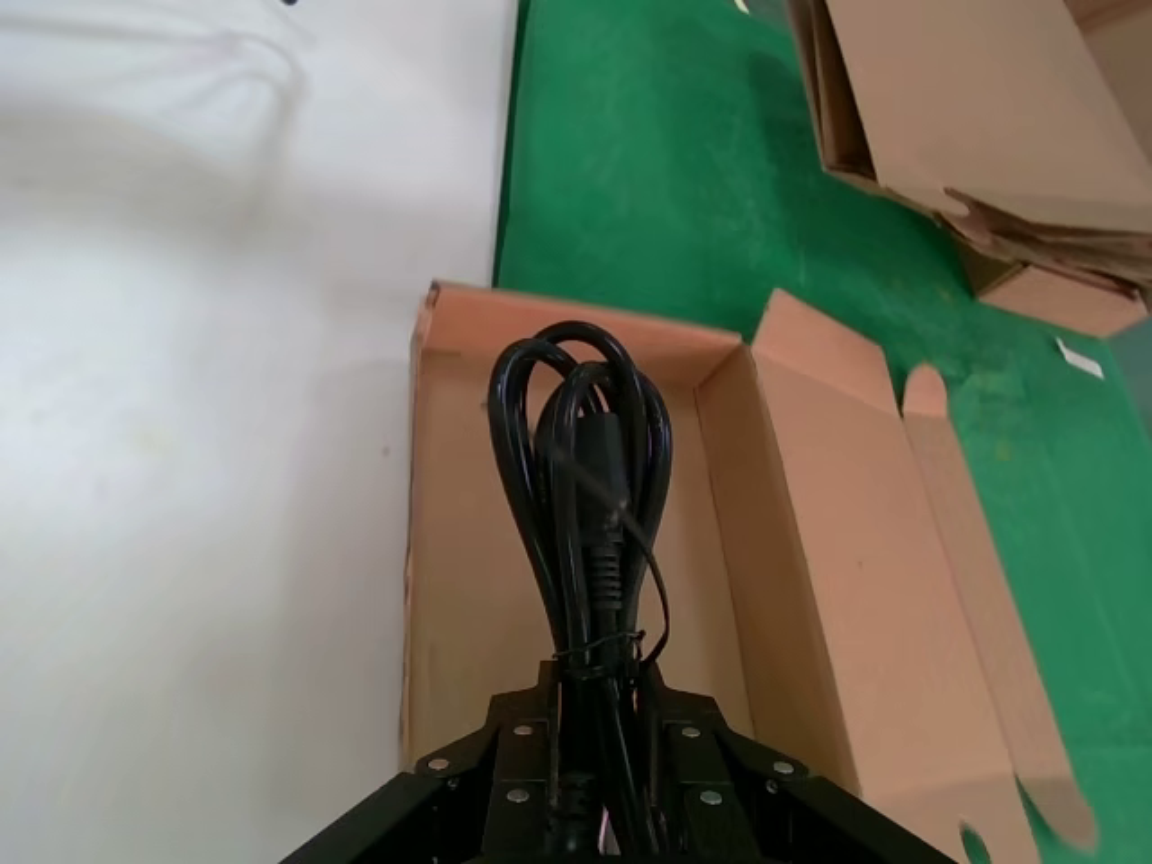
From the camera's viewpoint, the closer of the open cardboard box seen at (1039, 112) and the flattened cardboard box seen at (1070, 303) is the open cardboard box.
